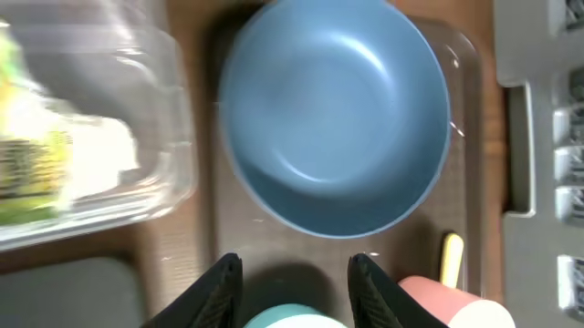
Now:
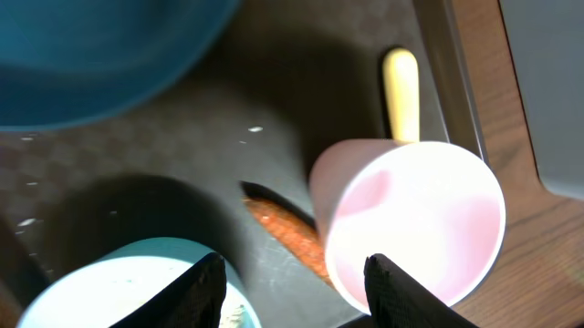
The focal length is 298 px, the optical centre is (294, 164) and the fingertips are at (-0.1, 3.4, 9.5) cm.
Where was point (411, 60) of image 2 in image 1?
[459, 242]
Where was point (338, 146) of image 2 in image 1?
[412, 278]
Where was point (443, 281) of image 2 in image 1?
out of view
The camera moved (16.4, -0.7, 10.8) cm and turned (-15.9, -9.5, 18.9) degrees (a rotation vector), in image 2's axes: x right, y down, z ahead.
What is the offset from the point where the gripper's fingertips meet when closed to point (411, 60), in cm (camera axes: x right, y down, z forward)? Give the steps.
Same point in image 1: (459, 242)
Lens distortion: small
With the camera's turn undone = (459, 242) rotated by (15.9, 9.5, -18.9) degrees = (533, 91)
Disparity in x = 533 - 411 = 122 px
Pixels from centre = 533 - 294 = 239 px
Depth = (focal length * move right - pixels from centre * move ahead) / disparity = (298 * 16.4 - 239 * 10.8) / 122 = (4887.2 - 2581.2) / 122 = 2306 / 122 = 18.9 cm
Right of the camera = (x - centre x) * depth / focal length = (411 - 294) * 18.9 / 298 = 7.4 cm
Down from the camera = (y - centre y) * depth / focal length = (60 - 164) * 18.9 / 298 = -6.6 cm
Offset = (right, down, depth) - fingertips = (7.4, -6.6, 18.9) - (-0.1, 3.4, 9.5) = (7.5, -10.0, 9.4) cm
Between the fingers? no
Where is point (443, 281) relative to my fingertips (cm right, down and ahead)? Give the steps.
Same point in image 1: out of view, so can't triangulate
Depth by eye ~ 12.9 cm
Right of the camera ~ 6.6 cm
Down from the camera ~ 5.1 cm
Offset = (right, down, depth) - fingertips = (6.6, 5.1, 12.9) - (-0.1, 3.4, 9.5) = (6.7, 1.7, 3.4) cm
Between the fingers? no
